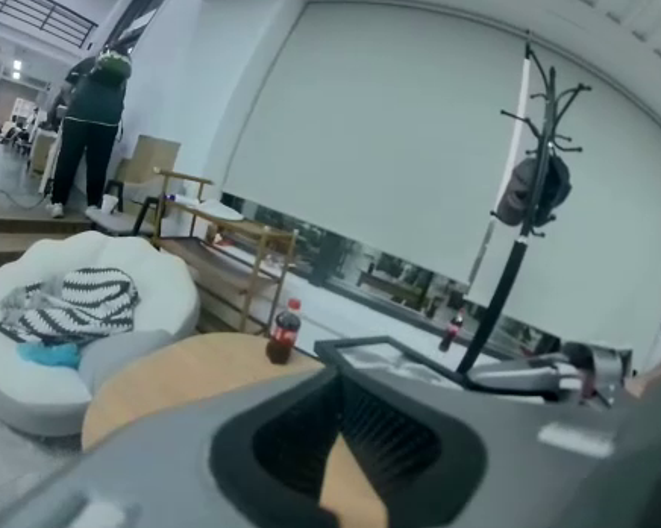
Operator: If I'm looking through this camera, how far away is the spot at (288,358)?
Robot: About 53.3 centimeters.
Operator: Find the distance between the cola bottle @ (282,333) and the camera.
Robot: About 49.1 centimeters.
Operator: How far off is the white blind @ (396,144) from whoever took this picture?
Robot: About 119.7 centimeters.
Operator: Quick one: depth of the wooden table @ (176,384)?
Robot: About 33.7 centimeters.
